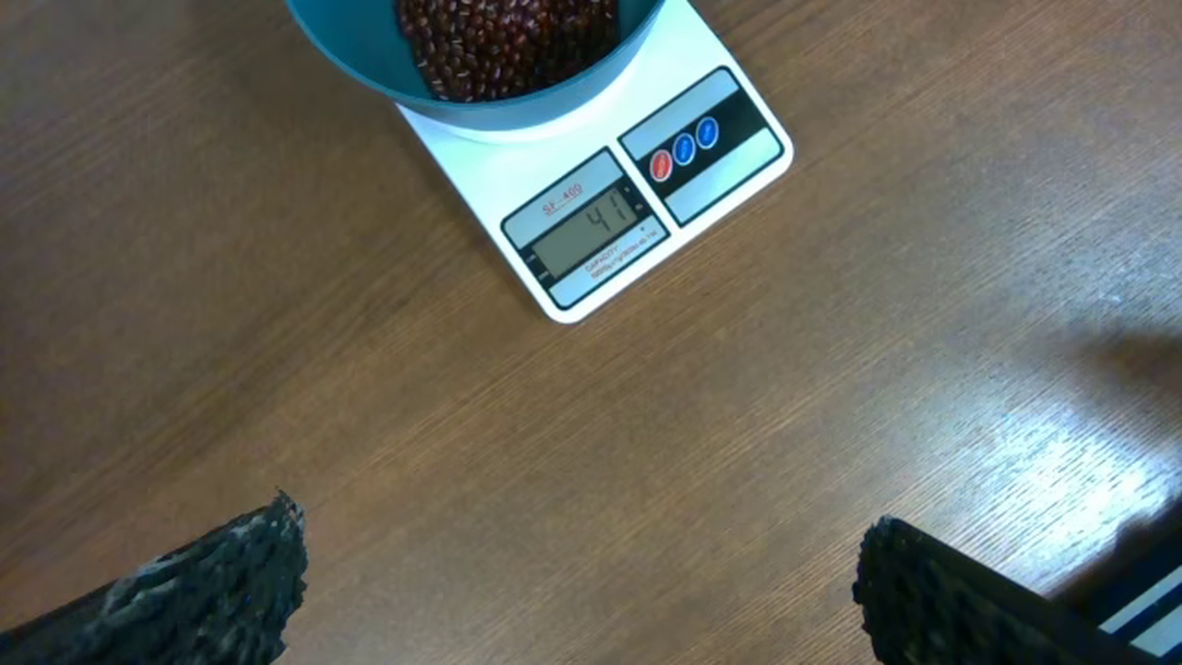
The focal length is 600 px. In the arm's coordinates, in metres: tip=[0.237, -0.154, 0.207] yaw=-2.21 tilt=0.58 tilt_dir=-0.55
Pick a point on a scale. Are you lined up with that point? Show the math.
Scale: pixel (593, 191)
Where the gripper would land: (611, 449)
Error right in the image ≈ -0.010 m
Error up in the image ≈ 0.129 m
Image right, in the arm's axes = (cos(yaw), sin(yaw)) = (cos(-2.21), sin(-2.21)) = (-0.597, -0.803)
Image up, in the arm's axes = (-sin(yaw), cos(yaw)) = (0.803, -0.597)
Move = error right × image right + error up × image up = -0.010 × (-0.597, -0.803) + 0.129 × (0.803, -0.597) = (0.110, -0.069) m
Target = tip + move = (0.237, -0.154) + (0.110, -0.069) = (0.347, -0.223) m
Distance to move = √(0.110² + (-0.069)²) = 0.130 m
Lined up (within 0.02 m)? 0.130 ≥ 0.02, so no
